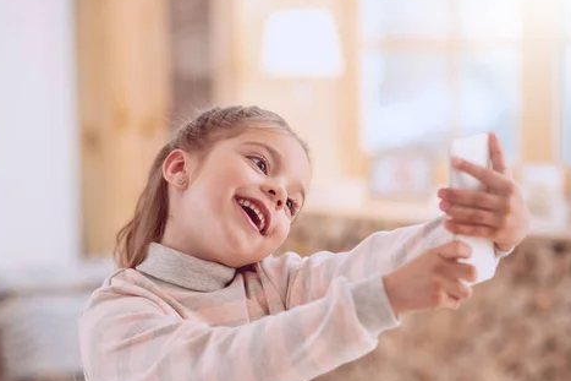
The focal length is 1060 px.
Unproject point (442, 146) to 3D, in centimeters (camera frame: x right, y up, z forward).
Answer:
(52, 15, 356)

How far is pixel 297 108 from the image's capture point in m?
3.68

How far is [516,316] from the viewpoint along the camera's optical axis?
2.58 meters

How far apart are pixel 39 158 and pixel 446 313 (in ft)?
5.91

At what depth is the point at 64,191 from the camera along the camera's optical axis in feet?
13.1

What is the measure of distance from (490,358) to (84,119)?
77.7 inches

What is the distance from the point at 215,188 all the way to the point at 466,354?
196 cm

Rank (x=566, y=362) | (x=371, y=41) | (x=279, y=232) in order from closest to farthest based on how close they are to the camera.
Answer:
(x=279, y=232) < (x=566, y=362) < (x=371, y=41)

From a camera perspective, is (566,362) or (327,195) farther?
(327,195)

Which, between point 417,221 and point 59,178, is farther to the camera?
point 59,178

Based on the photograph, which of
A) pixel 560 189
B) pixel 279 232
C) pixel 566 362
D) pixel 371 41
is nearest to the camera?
pixel 279 232

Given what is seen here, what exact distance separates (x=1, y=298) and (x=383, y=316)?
97.4 inches

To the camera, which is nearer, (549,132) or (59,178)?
(549,132)

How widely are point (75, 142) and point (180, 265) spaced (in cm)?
320

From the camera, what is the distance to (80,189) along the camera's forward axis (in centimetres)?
405

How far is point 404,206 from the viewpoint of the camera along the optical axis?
121 inches

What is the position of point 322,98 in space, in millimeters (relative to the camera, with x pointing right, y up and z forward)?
(130, 324, 3761)

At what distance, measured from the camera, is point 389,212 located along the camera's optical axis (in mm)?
2956

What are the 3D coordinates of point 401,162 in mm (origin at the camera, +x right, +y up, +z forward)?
(344, 83, 3155)

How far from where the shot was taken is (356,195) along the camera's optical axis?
339 cm

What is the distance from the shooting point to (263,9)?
12.3 ft

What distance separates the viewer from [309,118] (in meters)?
3.72

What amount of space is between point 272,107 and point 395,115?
43cm
